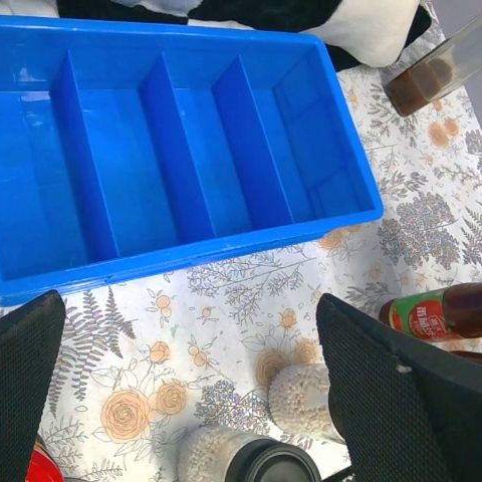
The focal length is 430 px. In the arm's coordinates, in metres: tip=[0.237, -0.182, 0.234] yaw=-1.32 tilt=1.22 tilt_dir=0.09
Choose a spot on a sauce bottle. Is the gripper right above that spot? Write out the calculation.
Sauce bottle: at (472, 310)
Where the gripper would land: (81, 347)
Offset right in the image ≈ 0.329 m
Offset up in the image ≈ 0.034 m
Image right, in the arm's axes = (cos(yaw), sin(yaw)) = (cos(-1.32), sin(-1.32)) = (0.248, -0.969)
Image up, in the arm's axes = (-sin(yaw), cos(yaw)) = (0.969, 0.248)
Move = offset right · image right + offset up · image up = 0.329 · (0.248, -0.969) + 0.034 · (0.969, 0.248) = (0.115, -0.310) m
Goal = tip + move = (0.237, -0.182) + (0.115, -0.310) = (0.352, -0.492) m
Distance to move = √(0.115² + (-0.310)²) = 0.331 m
Lined up (within 0.02 m)? 0.331 ≥ 0.02, so no
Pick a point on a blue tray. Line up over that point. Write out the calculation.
Blue tray: at (159, 155)
Where the gripper would land: (81, 347)
Offset right in the image ≈ 0.057 m
Offset up in the image ≈ 0.182 m
Image right, in the arm's axes = (cos(yaw), sin(yaw)) = (cos(-1.32), sin(-1.32)) = (0.248, -0.969)
Image up, in the arm's axes = (-sin(yaw), cos(yaw)) = (0.969, 0.248)
Move = offset right · image right + offset up · image up = 0.057 · (0.248, -0.969) + 0.182 · (0.969, 0.248) = (0.190, -0.010) m
Goal = tip + move = (0.237, -0.182) + (0.190, -0.010) = (0.427, -0.192) m
Distance to move = √(0.190² + (-0.010)²) = 0.190 m
Already lined up (within 0.02 m)? 0.190 ≥ 0.02, so no
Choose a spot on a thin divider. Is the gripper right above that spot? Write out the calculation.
Thin divider: at (268, 206)
Where the gripper would land: (81, 347)
Offset right in the image ≈ 0.158 m
Offset up in the image ≈ 0.135 m
Image right, in the arm's axes = (cos(yaw), sin(yaw)) = (cos(-1.32), sin(-1.32)) = (0.248, -0.969)
Image up, in the arm's axes = (-sin(yaw), cos(yaw)) = (0.969, 0.248)
Move = offset right · image right + offset up · image up = 0.158 · (0.248, -0.969) + 0.135 · (0.969, 0.248) = (0.170, -0.120) m
Goal = tip + move = (0.237, -0.182) + (0.170, -0.120) = (0.407, -0.302) m
Distance to move = √(0.170² + (-0.120)²) = 0.208 m
Lined up (within 0.02 m)? 0.208 ≥ 0.02, so no
